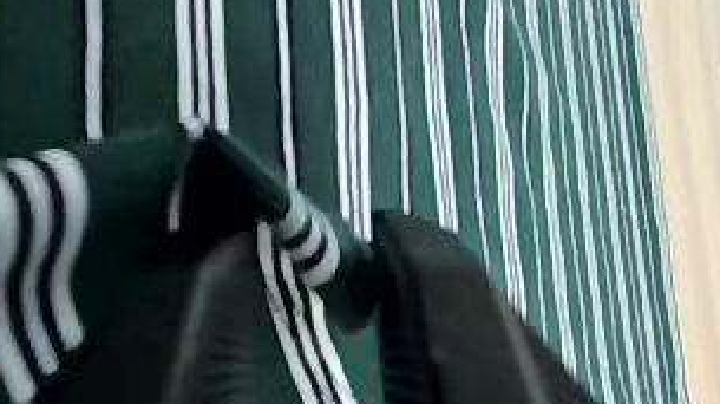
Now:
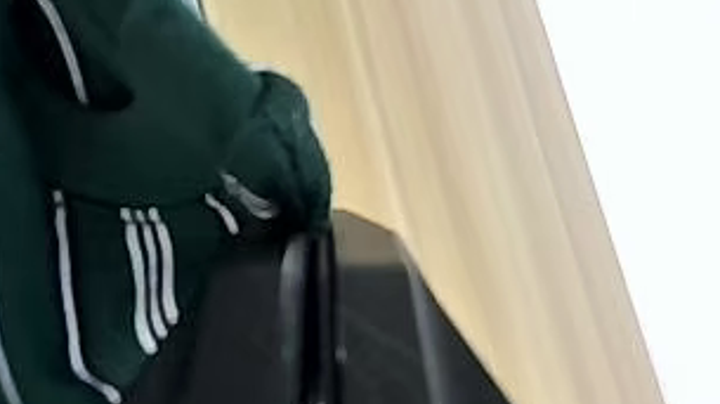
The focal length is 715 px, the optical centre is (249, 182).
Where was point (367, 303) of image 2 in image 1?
on the gripper
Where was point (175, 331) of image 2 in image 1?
on the gripper
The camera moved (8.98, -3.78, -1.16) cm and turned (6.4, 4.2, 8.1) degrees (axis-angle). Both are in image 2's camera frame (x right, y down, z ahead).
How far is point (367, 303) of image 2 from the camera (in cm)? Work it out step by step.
In image 1: it moves with the camera, so can't triangulate
Estimated depth ~ 6.9 cm
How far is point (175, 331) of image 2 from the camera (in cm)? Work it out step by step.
In image 1: it moves with the camera, so can't triangulate
Estimated depth ~ 6.9 cm
